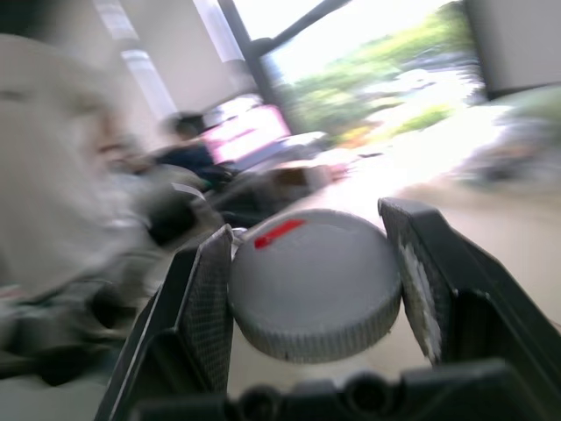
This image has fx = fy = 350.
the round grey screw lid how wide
4.3 cm
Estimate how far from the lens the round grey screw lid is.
8.4 cm
